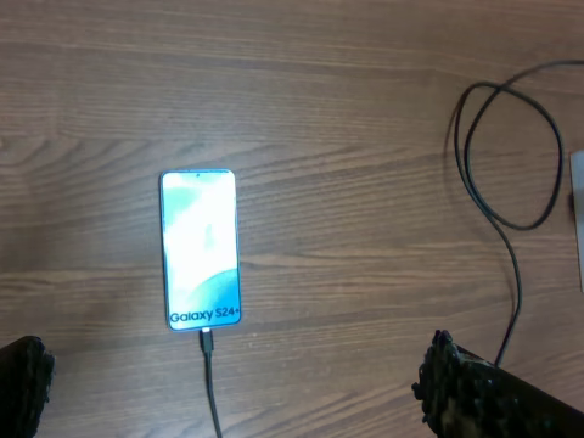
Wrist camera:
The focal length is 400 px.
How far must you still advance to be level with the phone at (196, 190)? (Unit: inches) 11.8
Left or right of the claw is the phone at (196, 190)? left
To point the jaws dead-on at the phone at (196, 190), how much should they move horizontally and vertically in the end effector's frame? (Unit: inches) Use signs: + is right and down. (-1.8, 3.0)
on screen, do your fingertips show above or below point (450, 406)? above
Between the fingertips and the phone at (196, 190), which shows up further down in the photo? the fingertips
